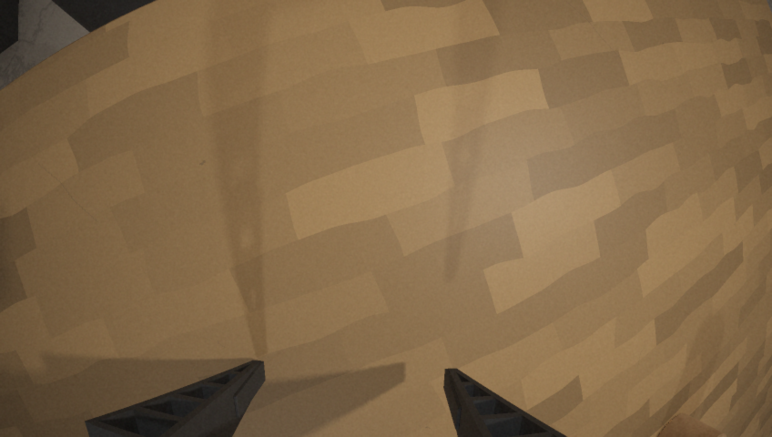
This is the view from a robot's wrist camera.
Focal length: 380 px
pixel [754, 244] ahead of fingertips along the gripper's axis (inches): 3.4
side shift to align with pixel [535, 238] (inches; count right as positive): 3.3
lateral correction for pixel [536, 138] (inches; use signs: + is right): 3.4
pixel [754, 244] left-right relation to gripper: right
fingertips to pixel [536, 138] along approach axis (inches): 1.3
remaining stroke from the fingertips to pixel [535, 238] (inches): 1.2
